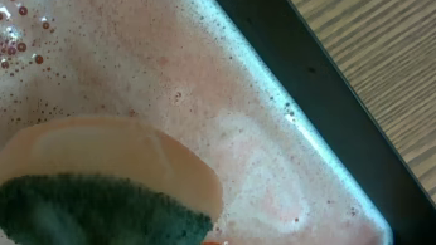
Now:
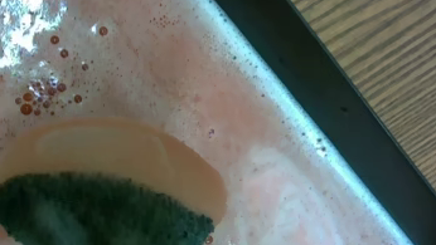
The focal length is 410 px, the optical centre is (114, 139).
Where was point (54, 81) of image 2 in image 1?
[13, 39]
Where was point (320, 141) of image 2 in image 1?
[288, 105]
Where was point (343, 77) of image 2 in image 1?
[312, 38]
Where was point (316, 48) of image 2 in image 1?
[287, 8]
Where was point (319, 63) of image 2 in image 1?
[286, 21]
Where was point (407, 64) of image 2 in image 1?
[376, 29]
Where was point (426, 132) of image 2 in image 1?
[393, 98]
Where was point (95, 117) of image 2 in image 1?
[56, 79]
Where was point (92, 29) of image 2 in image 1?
out of view
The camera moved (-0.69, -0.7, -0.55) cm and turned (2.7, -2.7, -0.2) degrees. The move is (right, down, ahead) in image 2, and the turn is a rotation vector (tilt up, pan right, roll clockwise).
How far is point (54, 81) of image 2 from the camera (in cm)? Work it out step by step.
Same point in image 1: (13, 39)
Lens distortion: small
Corrected for the turn = (13, 39) rotated by (-2.7, 2.7, 0.2) degrees = (35, 60)
Parallax in y = 60 - 81 = -21 px
Pixels from centre = 60 - 139 = -79 px
Depth = (focal length * move down - pixels from centre * move ahead) / parallax = (410 * (-0.7) - (-79) * (-0.55)) / (-21) = (-287 - 43.45) / (-21) = -330.45 / (-21) = 15.7 cm
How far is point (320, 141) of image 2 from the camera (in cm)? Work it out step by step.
Same point in image 1: (288, 105)
Lens distortion: small
Corrected for the turn = (288, 105) rotated by (-2.7, 2.7, 0.2) degrees = (311, 125)
Parallax in y = 125 - 141 = -16 px
Pixels from centre = 125 - 139 = -14 px
Depth = (focal length * move down - pixels from centre * move ahead) / parallax = (410 * (-0.7) - (-14) * (-0.55)) / (-16) = (-287 - 7.7) / (-16) = -294.7 / (-16) = 18.4 cm
